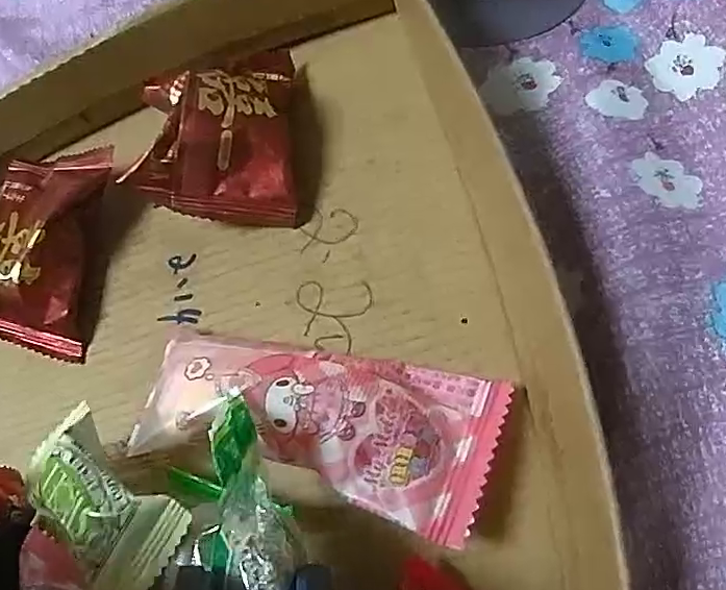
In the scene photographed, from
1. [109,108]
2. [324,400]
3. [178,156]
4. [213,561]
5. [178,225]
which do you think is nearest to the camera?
[213,561]

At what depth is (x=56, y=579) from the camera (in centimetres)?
13.1

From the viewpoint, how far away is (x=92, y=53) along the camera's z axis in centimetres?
21.0

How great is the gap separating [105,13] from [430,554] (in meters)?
0.286

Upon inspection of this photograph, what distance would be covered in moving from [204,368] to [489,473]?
0.072m

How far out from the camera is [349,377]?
0.146m

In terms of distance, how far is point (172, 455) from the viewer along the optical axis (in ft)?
0.487

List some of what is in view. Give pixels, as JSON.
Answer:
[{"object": "green-and-clear wrapped candy", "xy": [249, 550]}]

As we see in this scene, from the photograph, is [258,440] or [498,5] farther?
[498,5]

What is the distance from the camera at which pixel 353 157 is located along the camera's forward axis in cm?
19.5

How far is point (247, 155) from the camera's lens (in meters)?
0.183

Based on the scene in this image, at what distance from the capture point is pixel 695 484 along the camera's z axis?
0.128 metres

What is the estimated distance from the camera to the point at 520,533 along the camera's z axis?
0.137 m

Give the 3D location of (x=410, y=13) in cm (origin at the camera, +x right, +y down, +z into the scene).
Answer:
(1.8, -8.9, 18.9)

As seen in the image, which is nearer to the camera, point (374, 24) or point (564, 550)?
point (564, 550)

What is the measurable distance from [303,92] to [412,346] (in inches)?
3.99

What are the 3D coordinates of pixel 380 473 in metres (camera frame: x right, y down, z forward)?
(0.004, 0.038, 0.135)

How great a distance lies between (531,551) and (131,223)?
0.163 meters
